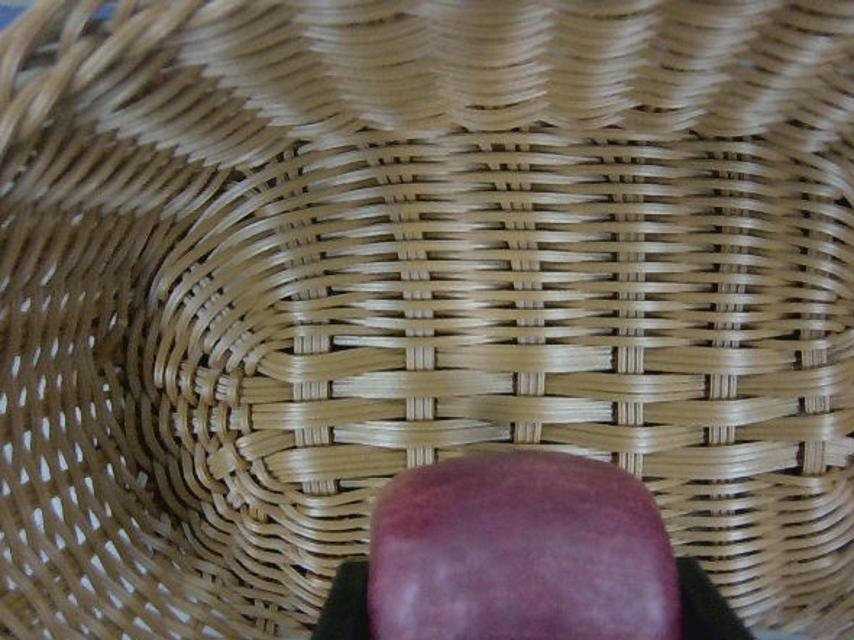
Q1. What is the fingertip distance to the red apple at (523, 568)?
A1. roughly 34 mm

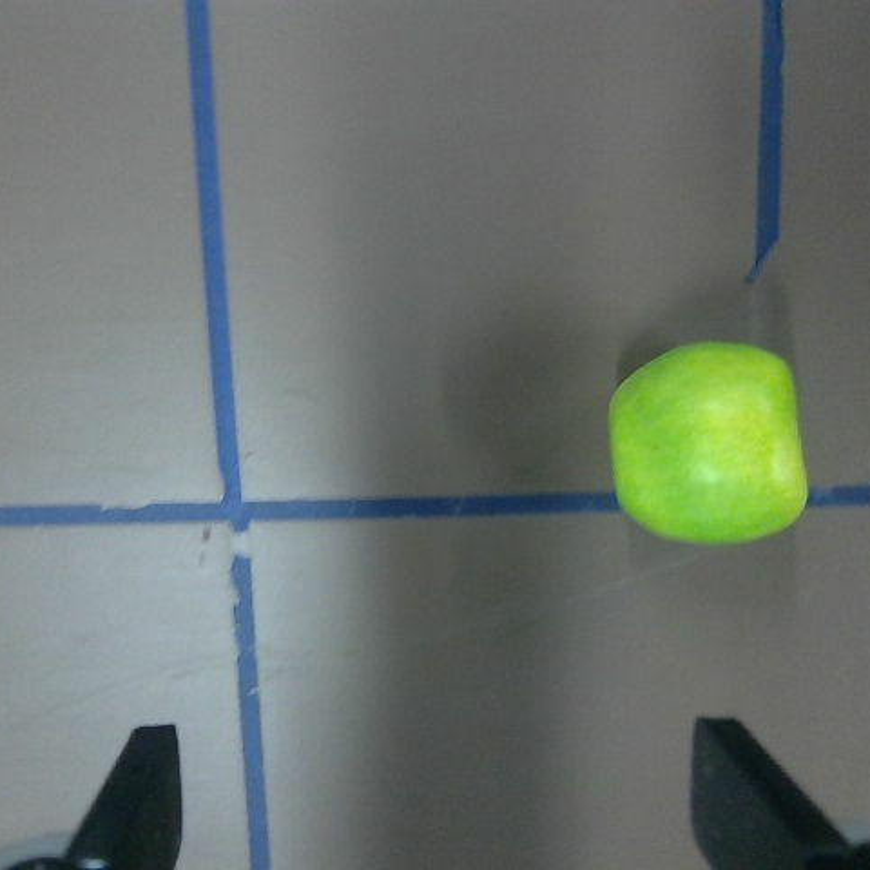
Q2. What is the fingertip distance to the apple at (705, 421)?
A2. roughly 208 mm

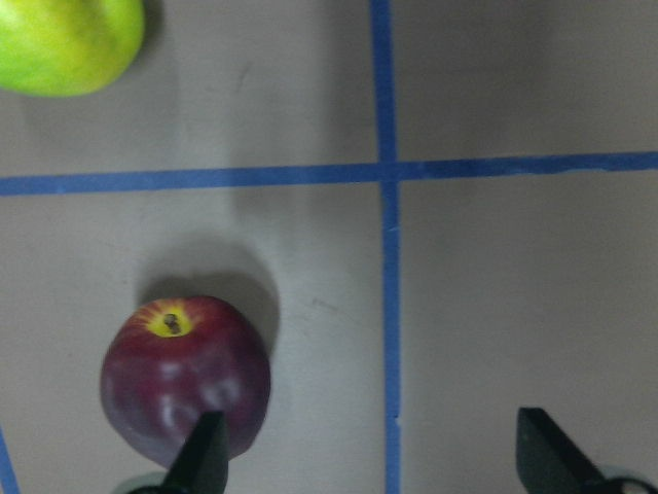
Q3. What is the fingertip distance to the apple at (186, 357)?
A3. roughly 92 mm

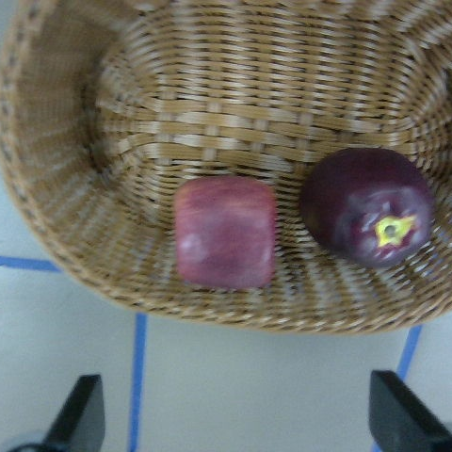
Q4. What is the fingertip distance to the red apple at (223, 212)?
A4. roughly 123 mm

